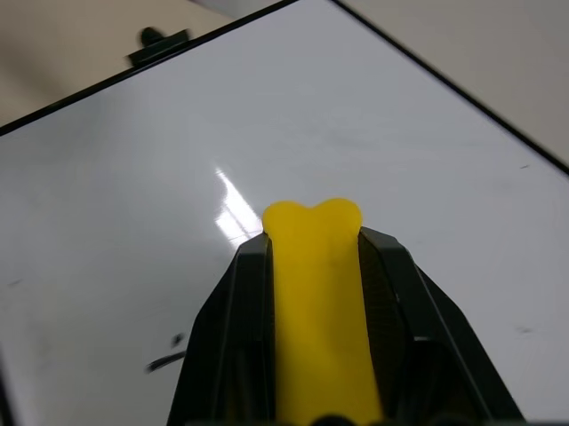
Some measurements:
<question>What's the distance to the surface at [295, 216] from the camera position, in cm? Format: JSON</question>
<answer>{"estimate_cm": 9.9}</answer>
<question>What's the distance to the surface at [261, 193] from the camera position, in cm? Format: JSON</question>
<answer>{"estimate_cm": 13.3}</answer>
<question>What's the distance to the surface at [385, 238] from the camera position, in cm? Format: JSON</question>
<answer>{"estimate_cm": 9.1}</answer>
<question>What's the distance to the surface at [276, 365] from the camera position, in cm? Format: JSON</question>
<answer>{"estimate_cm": 7.6}</answer>
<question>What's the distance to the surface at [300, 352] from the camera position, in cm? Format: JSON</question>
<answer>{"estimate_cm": 7.8}</answer>
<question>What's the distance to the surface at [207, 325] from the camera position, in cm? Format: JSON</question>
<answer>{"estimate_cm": 6.4}</answer>
